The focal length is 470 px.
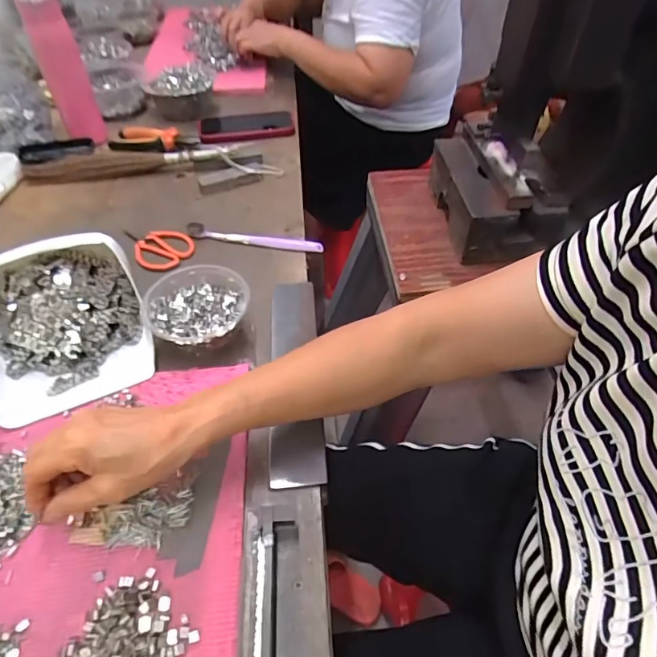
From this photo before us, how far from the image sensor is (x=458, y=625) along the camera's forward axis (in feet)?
1.765

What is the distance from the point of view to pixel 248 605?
322mm

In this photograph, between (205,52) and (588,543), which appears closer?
(588,543)

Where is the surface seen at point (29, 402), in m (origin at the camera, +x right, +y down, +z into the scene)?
(-0.283, 0.069, 0.446)

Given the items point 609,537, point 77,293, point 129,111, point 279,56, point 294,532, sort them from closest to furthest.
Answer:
point 609,537, point 294,532, point 77,293, point 129,111, point 279,56

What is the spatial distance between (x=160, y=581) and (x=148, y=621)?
0.026 meters

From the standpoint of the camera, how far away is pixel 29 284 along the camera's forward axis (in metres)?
0.472

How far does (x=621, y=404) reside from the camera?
27.4cm

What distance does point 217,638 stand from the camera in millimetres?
327

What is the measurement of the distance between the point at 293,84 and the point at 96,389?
2.628 feet

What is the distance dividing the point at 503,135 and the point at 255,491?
0.508m

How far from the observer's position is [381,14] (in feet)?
2.892

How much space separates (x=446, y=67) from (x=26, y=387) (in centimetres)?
105.2

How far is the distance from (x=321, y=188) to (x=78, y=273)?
82.3cm

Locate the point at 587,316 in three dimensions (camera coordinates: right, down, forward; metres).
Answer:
(0.169, -0.008, 0.302)

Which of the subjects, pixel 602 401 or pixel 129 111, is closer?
pixel 602 401

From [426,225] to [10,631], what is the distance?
64.1cm

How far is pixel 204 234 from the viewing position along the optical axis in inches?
24.44

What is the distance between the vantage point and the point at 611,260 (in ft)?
0.931

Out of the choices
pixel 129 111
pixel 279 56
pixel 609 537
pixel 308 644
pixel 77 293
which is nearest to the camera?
pixel 609 537

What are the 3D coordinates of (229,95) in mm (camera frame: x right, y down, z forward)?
(-195, -461, 908)

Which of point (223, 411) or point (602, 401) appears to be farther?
point (223, 411)

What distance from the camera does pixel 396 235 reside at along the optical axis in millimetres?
687
